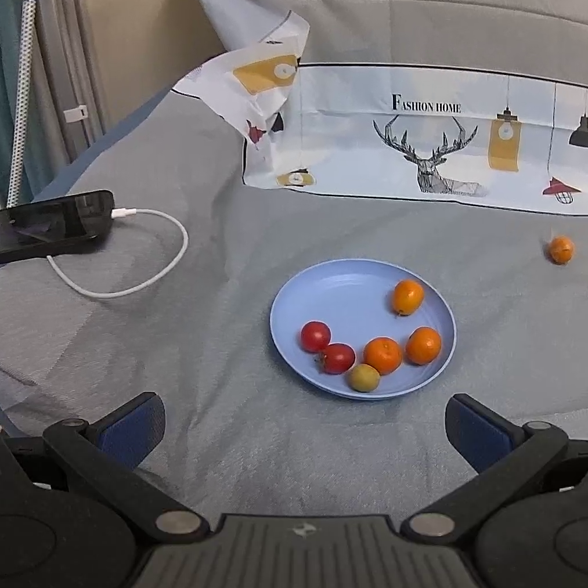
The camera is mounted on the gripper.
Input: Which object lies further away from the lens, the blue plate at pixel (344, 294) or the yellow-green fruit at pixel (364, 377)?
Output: the blue plate
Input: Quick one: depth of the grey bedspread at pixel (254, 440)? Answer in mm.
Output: about 370 millimeters
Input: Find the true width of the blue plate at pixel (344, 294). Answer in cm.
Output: about 19.6 centimeters
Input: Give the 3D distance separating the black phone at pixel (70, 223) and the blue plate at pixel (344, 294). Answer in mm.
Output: about 307 millimeters
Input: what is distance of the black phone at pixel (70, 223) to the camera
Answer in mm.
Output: about 327 millimeters
